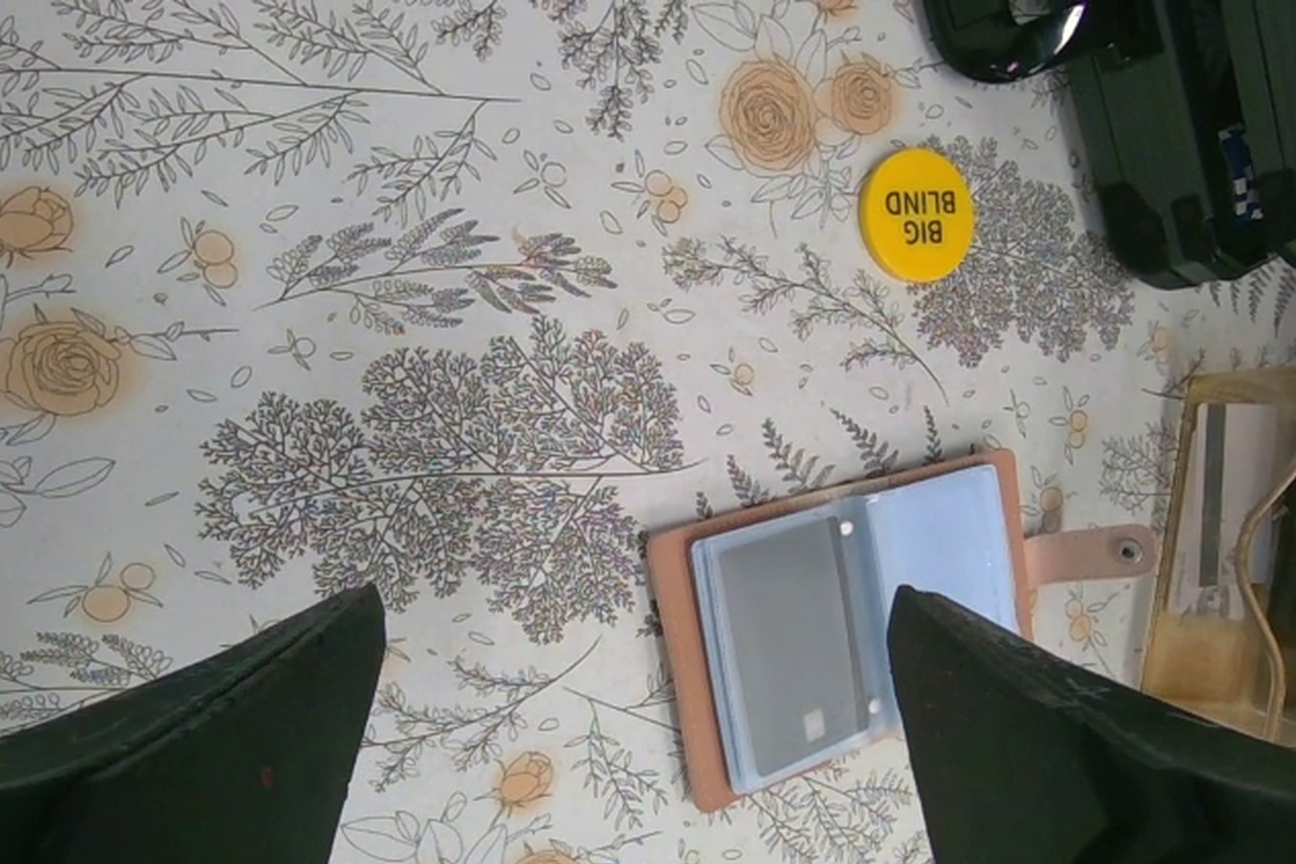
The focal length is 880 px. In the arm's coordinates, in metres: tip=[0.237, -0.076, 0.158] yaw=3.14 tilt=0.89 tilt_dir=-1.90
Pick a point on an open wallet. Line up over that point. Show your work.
Open wallet: pixel (846, 625)
Where the gripper would land: (476, 539)
Gap right in the image ≈ 0.135 m
Gap up in the image ≈ -0.036 m
Image right, in the arm's axes = (cos(yaw), sin(yaw)) = (cos(3.14), sin(3.14)) = (-1.000, 0.002)
Image up, in the arm's axes = (-sin(yaw), cos(yaw)) = (-0.002, -1.000)
Move = gap right × image right + gap up × image up = 0.135 × (-1.000, 0.002) + (-0.036) × (-0.002, -1.000) = (-0.135, 0.036) m
New position = tip + move = (0.237, -0.076) + (-0.135, 0.036) = (0.102, -0.040) m
Length of the move = √((-0.135)² + 0.036²) = 0.140 m
Already lined up (within 0.02 m)? 0.140 ≥ 0.02, so no
